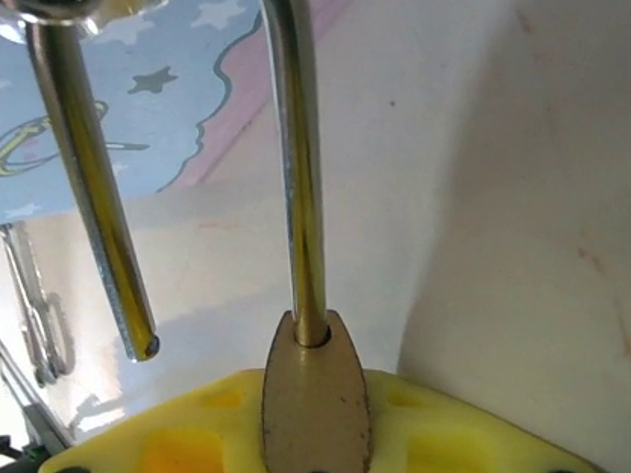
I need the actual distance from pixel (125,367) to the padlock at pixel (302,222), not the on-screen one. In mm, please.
176 millimeters.
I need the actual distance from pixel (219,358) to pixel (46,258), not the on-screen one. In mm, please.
203 millimeters.
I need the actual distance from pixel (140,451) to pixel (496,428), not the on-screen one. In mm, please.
43 millimeters.
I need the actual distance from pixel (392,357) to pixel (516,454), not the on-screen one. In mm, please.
24 millimeters.
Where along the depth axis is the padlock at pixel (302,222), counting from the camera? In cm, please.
7.1 centimeters.
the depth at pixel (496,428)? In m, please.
0.075 meters.
